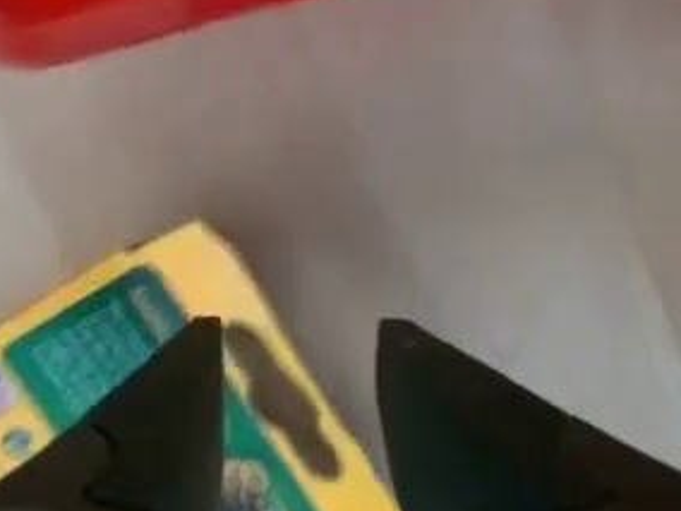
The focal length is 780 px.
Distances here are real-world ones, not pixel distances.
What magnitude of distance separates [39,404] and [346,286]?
57mm

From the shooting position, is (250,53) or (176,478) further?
(250,53)

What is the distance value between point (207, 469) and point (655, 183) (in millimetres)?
92

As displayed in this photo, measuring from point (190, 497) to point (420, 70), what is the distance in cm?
8.2

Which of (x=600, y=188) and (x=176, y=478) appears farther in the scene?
(x=600, y=188)

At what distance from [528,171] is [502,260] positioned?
16 millimetres

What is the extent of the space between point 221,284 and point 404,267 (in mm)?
32

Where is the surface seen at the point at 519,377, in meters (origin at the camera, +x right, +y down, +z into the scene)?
(0.031, 0.022, 0.145)

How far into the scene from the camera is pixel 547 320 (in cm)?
14.2

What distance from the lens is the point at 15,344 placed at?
12.6 cm

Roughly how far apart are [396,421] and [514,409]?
21 millimetres

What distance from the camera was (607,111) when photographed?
0.13 metres

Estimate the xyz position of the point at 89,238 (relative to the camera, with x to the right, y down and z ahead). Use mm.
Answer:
(-45, -3, 135)

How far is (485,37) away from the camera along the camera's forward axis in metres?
0.13

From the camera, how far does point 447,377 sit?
0.09 m

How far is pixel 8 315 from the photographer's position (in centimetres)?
13.8

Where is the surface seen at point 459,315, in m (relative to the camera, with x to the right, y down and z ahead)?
(0.020, 0.010, 0.141)

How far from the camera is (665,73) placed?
131 mm

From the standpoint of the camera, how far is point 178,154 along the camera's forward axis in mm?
131

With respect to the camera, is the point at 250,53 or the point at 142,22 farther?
the point at 250,53

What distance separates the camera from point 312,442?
137 millimetres
